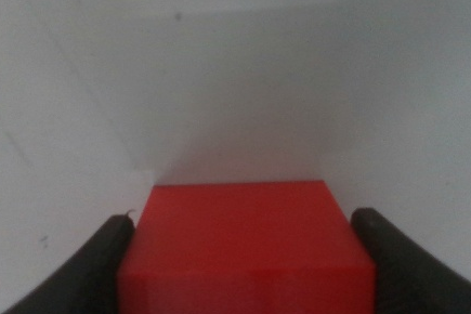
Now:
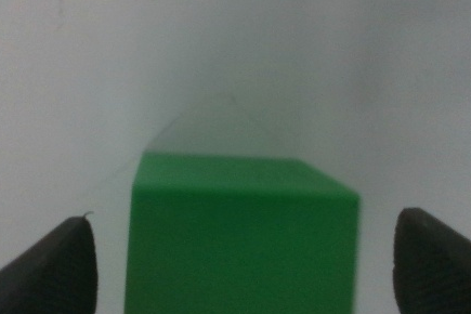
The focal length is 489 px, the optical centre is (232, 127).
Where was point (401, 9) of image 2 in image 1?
out of view
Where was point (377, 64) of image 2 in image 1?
out of view
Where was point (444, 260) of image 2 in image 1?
on the gripper
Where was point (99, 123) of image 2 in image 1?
out of view
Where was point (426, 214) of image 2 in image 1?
on the gripper
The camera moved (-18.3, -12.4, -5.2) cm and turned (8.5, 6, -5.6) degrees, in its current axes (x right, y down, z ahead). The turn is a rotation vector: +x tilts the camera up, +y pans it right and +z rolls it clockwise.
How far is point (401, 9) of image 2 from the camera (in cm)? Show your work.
In image 1: out of view, so can't triangulate
Depth by eye ≈ 16.4 cm
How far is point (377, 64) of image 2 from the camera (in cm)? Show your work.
In image 1: out of view, so can't triangulate
Depth by eye ≈ 16.4 cm
